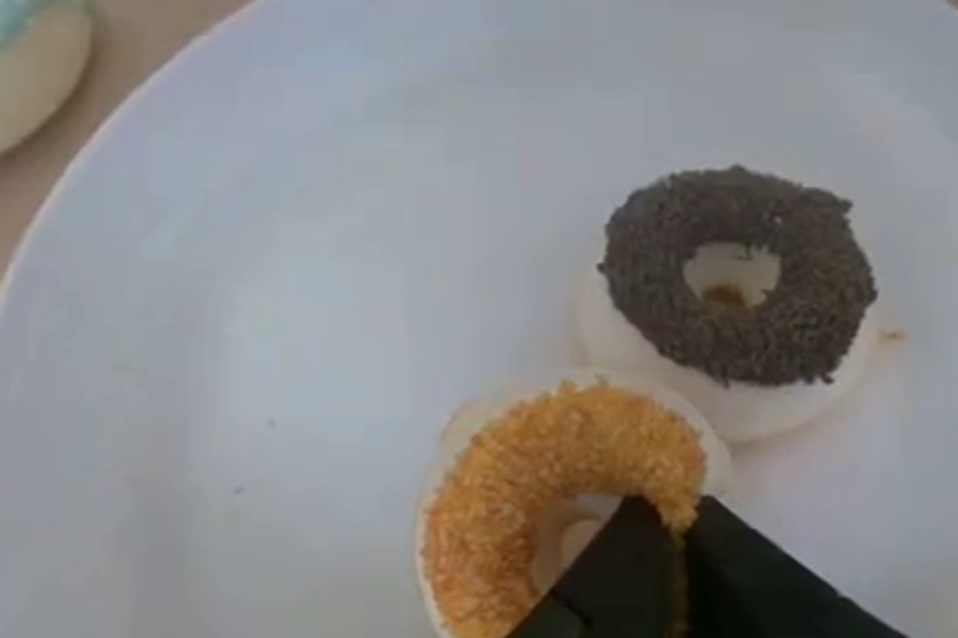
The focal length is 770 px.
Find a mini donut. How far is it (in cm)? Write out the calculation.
Position in the image: (726, 297)
Edge pixels: (604, 228), (867, 360)
Size in the image = √((867 - 604)² + (360 - 228)²) = 294 px
True size ≈ 4.9 cm
Distance = focal length × true size / size in the image = 770 × 4.9 / 294 = 12.8 cm
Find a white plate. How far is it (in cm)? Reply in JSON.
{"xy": [311, 245], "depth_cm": 15.0}
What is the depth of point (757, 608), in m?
0.074
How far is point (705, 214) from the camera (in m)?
0.132
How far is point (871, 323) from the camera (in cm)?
13.2
